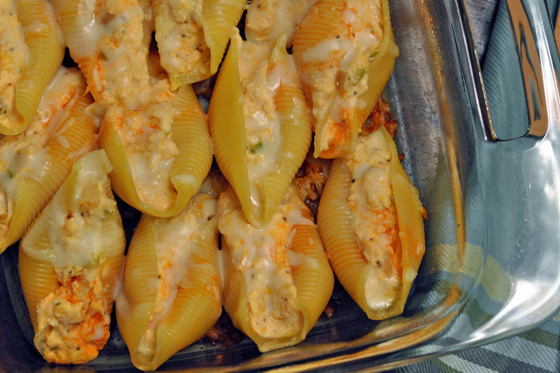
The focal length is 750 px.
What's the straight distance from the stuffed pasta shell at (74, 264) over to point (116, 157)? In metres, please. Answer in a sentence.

They're about 0.036 m apart.

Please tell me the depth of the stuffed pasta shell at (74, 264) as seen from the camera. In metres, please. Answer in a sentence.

It's roughly 0.235 m from the lens.

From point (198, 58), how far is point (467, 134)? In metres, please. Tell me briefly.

0.094 m or so.

